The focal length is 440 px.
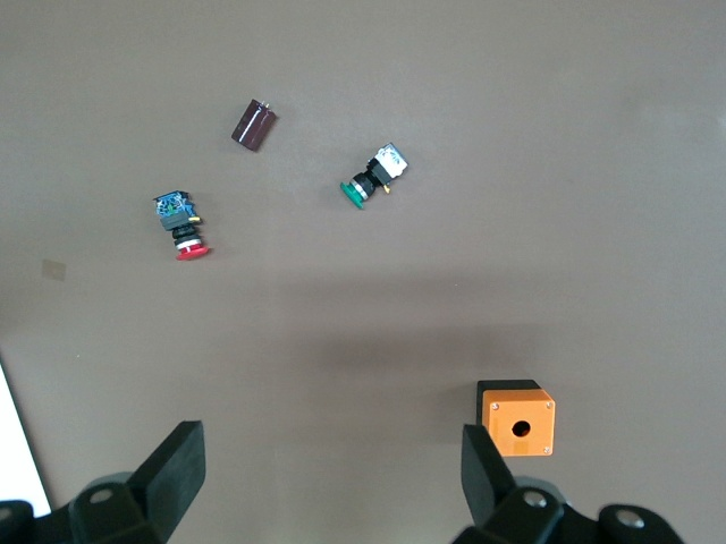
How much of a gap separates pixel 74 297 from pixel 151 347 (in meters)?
0.116

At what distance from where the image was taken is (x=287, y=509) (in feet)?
1.987

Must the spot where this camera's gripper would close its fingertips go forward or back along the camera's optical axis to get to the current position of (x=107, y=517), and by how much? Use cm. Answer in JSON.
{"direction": "back", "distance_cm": 6.5}

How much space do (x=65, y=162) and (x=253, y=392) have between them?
36.9 cm

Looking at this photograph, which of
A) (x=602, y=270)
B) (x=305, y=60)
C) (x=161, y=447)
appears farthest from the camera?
(x=602, y=270)

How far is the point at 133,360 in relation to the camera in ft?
1.879

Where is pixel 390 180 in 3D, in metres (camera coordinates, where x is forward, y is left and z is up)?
(0.504, -0.029, 0.107)

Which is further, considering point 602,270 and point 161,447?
point 602,270

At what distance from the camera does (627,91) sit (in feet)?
1.663

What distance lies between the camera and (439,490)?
597 mm

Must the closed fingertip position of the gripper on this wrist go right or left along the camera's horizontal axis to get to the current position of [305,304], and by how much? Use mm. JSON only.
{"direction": "left", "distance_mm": 65}

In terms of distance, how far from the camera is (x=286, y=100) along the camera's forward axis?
514 millimetres

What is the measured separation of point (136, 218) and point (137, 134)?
0.331 feet

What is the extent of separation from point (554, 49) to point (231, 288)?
1.568 ft

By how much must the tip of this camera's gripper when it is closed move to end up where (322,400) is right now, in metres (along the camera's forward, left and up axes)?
(0.414, 0.046, -0.107)

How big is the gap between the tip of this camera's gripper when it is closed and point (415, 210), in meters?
0.401

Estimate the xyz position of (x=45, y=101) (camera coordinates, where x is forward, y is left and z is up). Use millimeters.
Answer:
(519, 382, 206)

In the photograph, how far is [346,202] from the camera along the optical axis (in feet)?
1.750

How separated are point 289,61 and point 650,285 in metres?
0.517

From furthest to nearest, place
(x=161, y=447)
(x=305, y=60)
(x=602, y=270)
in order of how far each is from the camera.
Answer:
1. (x=602, y=270)
2. (x=305, y=60)
3. (x=161, y=447)

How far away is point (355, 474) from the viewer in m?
0.595

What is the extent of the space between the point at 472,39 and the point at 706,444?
60.4 centimetres

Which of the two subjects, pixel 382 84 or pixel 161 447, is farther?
pixel 382 84

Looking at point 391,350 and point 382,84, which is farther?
point 391,350

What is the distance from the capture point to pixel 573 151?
51.9cm

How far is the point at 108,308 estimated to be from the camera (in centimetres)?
56.2

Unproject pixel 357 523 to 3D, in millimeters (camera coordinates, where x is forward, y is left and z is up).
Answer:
(607, 11, -348)
